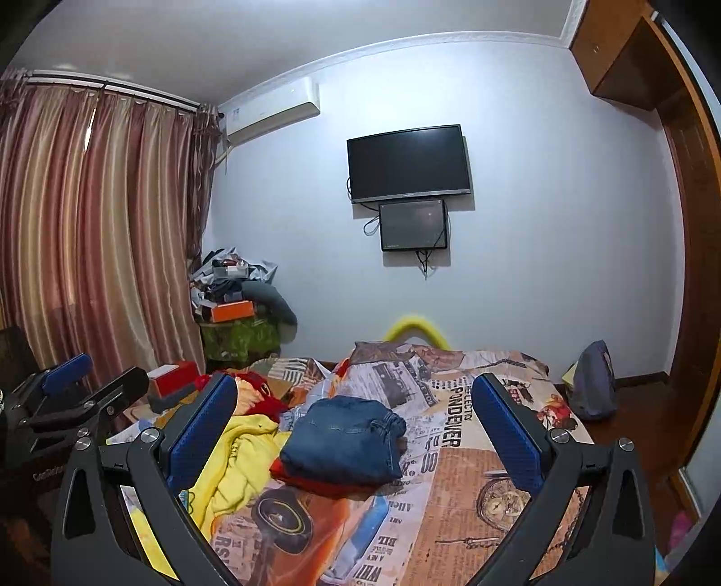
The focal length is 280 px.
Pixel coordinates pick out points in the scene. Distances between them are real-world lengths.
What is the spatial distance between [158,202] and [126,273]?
57.5cm

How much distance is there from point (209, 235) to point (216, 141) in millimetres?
861

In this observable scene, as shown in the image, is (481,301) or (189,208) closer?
(481,301)

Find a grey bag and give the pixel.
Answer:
(593,383)

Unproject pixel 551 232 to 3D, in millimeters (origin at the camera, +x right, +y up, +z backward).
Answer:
(1164, 386, -1286)

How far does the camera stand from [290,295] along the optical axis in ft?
6.566

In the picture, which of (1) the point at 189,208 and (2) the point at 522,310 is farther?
(1) the point at 189,208

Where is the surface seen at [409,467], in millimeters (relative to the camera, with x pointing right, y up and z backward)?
(117, -342, -480)

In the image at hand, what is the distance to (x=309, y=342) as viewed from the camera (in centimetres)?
200.9

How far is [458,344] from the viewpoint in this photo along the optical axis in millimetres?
1618

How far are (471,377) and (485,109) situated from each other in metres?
1.554

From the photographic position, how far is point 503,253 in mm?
1426

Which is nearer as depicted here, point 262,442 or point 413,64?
point 262,442

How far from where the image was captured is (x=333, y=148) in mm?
1684

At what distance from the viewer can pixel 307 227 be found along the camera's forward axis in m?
1.858

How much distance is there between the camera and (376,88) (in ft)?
4.869

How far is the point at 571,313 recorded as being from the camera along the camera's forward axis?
130.5 cm

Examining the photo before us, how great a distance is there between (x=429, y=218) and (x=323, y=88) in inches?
50.11

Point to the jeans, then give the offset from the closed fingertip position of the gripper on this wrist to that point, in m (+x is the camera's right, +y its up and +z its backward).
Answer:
(345, 440), offset (-0.014, -0.255, -0.391)

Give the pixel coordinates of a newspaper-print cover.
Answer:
[464, 473]
